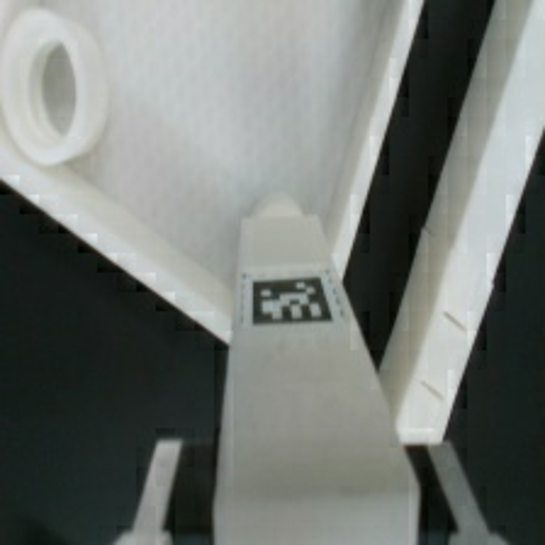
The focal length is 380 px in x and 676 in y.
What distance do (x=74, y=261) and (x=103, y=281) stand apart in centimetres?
1.4

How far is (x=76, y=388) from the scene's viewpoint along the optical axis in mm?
193

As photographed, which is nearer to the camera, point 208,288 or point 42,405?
point 208,288

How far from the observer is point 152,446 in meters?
0.199

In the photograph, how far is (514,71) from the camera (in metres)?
0.152

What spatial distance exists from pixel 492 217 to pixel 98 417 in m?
0.191

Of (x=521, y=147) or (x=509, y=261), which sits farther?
(x=509, y=261)

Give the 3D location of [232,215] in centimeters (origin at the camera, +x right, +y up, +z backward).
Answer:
(-2.1, 1.4, -18.3)

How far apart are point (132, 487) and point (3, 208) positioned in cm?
9.8

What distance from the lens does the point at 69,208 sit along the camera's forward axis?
156 mm

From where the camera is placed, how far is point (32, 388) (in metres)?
0.192

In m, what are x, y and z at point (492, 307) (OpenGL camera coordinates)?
(0.110, -0.011, -0.197)

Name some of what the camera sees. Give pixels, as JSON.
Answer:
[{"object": "tagged leg", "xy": [295, 366]}]

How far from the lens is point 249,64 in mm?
174

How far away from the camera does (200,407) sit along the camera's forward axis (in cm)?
19.7

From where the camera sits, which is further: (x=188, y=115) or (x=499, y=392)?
(x=499, y=392)

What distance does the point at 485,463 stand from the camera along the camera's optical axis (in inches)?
8.22

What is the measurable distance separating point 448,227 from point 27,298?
0.196 meters
